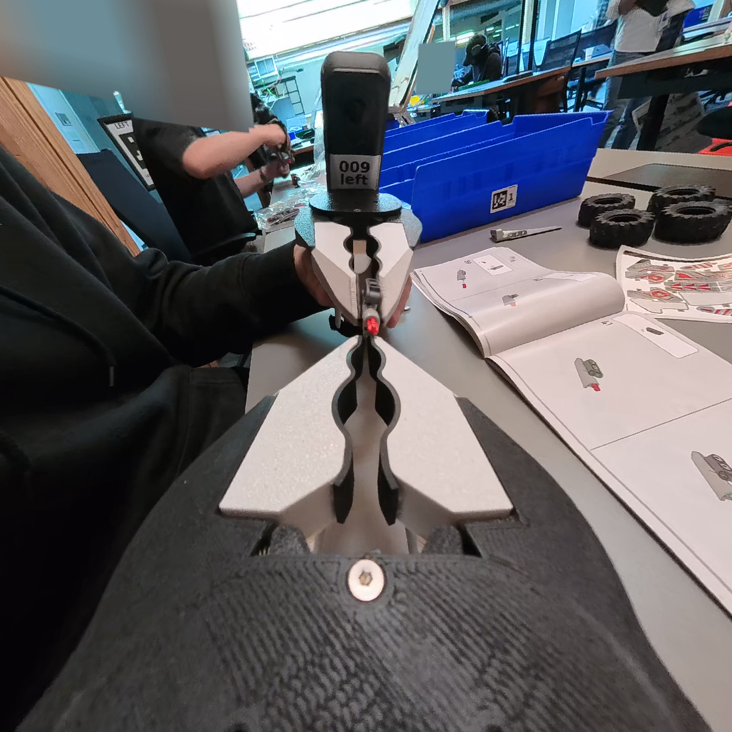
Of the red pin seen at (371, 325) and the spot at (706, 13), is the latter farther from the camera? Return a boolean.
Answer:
True
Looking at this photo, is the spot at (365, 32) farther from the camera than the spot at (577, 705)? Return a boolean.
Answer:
True
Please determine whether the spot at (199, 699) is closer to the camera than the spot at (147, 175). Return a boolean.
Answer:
True
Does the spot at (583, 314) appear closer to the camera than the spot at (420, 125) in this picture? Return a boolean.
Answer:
True
